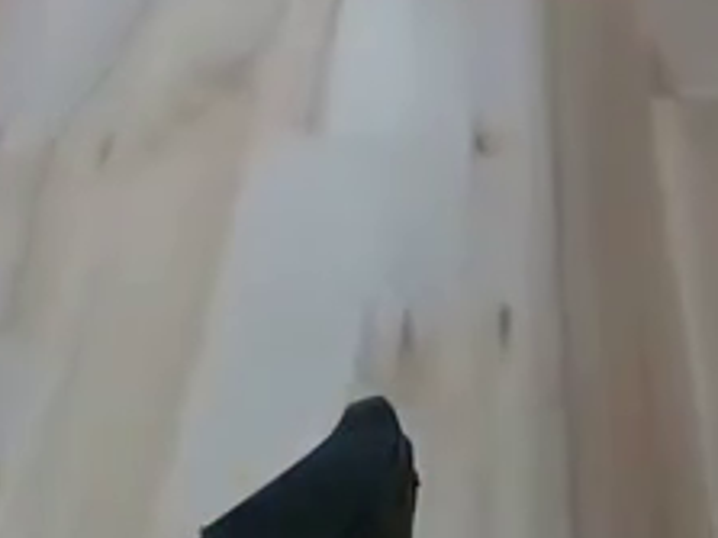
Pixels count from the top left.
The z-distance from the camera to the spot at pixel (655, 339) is 28 cm.
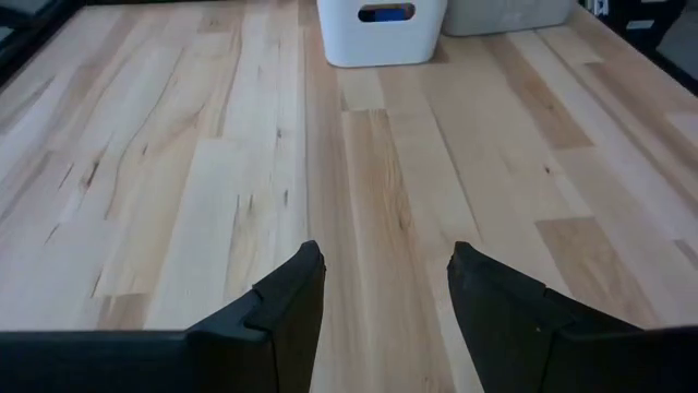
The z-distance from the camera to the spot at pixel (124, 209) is 27 cm.
